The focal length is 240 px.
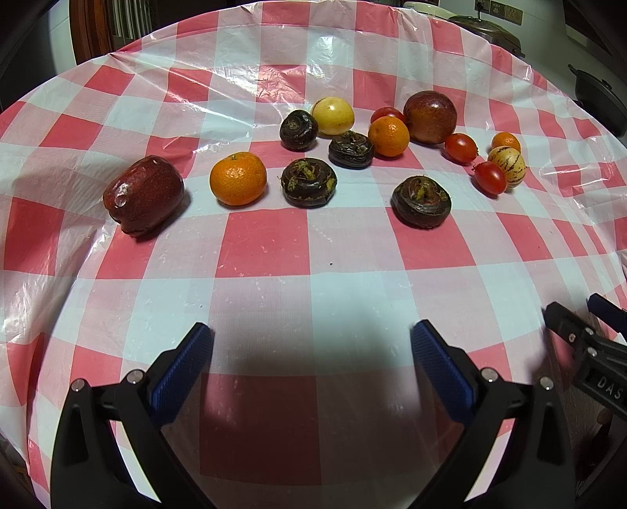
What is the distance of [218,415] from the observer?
3.54 inches

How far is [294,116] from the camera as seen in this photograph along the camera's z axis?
21.1 centimetres

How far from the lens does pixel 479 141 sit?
0.254 meters

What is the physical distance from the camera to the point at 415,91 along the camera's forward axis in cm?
23.8

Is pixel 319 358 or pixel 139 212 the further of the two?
pixel 139 212

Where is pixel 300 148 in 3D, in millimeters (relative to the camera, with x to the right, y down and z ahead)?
(-11, -106, 216)

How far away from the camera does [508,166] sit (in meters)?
0.170

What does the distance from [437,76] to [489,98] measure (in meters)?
0.104

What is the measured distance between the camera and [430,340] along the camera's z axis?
0.091 meters

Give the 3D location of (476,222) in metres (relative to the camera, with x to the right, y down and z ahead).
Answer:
(0.137, -0.029, 0.165)

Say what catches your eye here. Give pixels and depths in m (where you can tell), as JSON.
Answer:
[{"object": "dark red apple", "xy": [143, 199], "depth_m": 0.133}, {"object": "orange", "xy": [238, 178], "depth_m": 0.152}, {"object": "big red apple", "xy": [430, 117], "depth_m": 0.201}, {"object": "yellow fruit", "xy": [333, 116], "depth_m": 0.214}, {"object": "tomato", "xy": [387, 112]}, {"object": "checked cloth", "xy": [270, 250], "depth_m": 0.148}]

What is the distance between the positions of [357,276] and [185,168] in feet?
0.652

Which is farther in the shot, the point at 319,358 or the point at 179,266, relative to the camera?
the point at 179,266

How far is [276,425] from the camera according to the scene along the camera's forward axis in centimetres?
8.9

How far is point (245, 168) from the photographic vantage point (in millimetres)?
153

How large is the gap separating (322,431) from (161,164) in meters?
0.194

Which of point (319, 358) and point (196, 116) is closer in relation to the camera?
point (319, 358)

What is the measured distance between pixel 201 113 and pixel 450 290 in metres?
0.291
